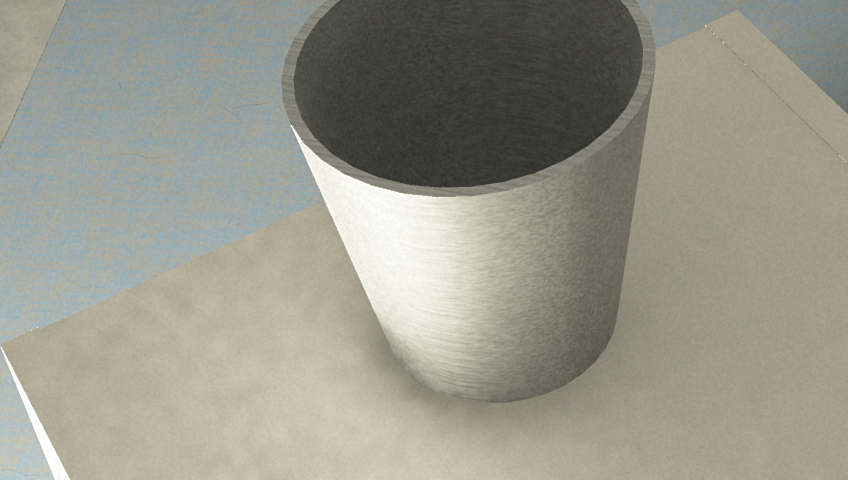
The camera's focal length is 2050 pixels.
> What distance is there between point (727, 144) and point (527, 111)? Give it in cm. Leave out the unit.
7.4
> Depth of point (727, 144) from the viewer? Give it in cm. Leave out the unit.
59.2
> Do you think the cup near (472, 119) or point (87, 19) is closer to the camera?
cup near (472, 119)
